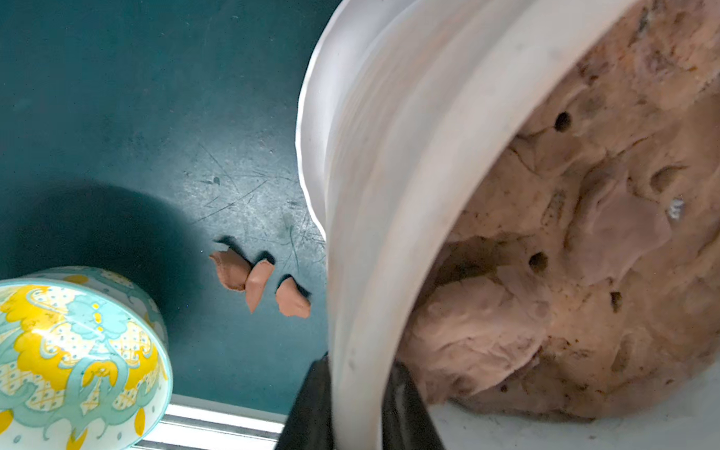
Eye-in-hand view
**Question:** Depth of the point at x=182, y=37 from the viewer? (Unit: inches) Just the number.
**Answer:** 7.2

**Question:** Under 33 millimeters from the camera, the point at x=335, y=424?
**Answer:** No.

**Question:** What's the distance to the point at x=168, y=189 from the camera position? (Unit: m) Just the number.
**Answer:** 0.220

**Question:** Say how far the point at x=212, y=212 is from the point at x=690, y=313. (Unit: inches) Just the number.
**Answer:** 9.8

